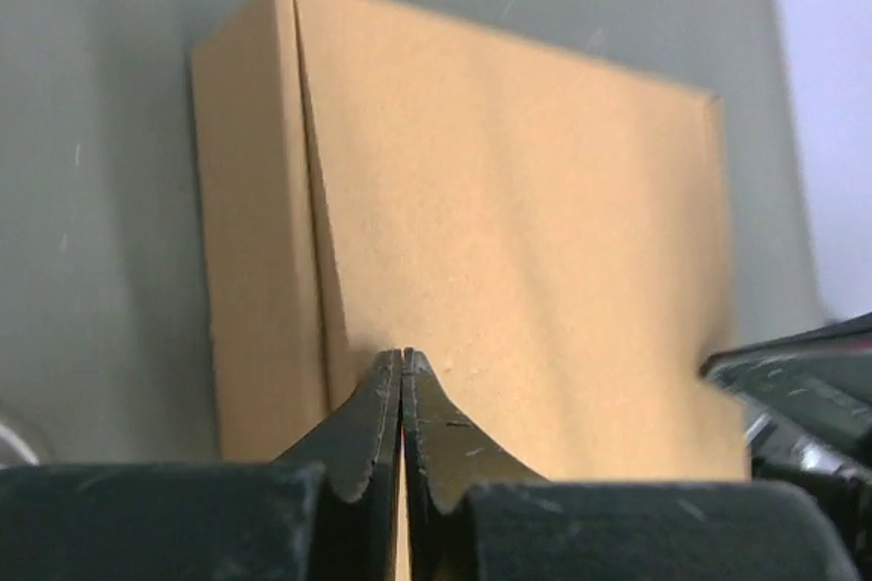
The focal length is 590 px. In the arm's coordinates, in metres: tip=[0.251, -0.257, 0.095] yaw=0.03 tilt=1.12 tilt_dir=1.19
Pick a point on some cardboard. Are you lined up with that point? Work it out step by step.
Cardboard: pixel (471, 193)
Where the gripper would land, going straight down: (258, 360)
Gap right in the picture ≈ 0.039 m
Gap up in the picture ≈ 0.053 m
Picture right, in the arm's axes = (cos(yaw), sin(yaw)) = (cos(0.03), sin(0.03)) = (1.000, 0.030)
Picture up, in the arm's axes = (-sin(yaw), cos(yaw)) = (-0.030, 1.000)
Move = gap right × picture right + gap up × picture up = 0.039 × (1.000, 0.030) + 0.053 × (-0.030, 1.000) = (0.037, 0.054) m
New position = tip + move = (0.251, -0.257) + (0.037, 0.054) = (0.288, -0.203) m
Length of the move = √(0.037² + 0.054²) = 0.065 m
Lined up (within 0.02 m)? 0.065 ≥ 0.02, so no
